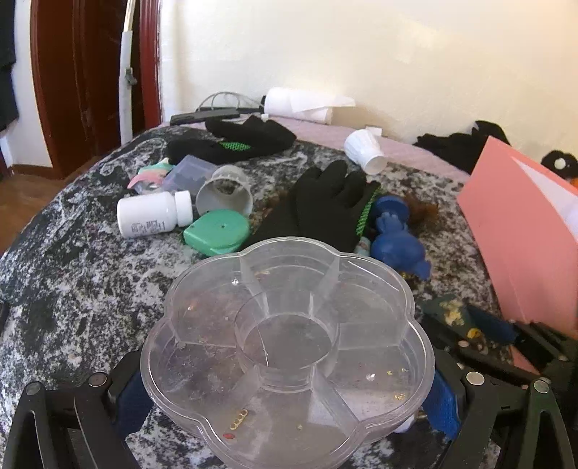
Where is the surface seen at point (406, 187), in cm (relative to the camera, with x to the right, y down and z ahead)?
(19.6, -9.0, 35.2)

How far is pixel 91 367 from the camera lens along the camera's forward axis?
12.7 centimetres

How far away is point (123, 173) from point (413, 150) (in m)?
0.56

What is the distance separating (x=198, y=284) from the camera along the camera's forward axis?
0.10 metres

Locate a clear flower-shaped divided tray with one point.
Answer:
[289, 289]

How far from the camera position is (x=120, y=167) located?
12.44 inches

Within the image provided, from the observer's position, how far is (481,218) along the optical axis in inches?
10.39

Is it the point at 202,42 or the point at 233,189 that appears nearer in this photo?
the point at 233,189

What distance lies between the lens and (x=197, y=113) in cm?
49.0

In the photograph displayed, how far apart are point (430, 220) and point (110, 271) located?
395 mm

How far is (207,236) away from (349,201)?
0.503 ft

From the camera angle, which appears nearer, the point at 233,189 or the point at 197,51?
the point at 233,189

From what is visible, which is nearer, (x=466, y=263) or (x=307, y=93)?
(x=466, y=263)

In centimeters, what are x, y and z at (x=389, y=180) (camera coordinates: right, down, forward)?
(16.7, -10.1, 35.8)

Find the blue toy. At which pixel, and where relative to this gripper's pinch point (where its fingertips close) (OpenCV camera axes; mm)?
[397, 242], offset (109, -36, 87)

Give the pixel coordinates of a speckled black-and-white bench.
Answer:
(72, 274)

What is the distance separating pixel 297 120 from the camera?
52.4 centimetres

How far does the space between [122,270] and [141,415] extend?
0.564 ft

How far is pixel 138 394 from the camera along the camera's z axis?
0.209ft

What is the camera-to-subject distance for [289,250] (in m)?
0.11
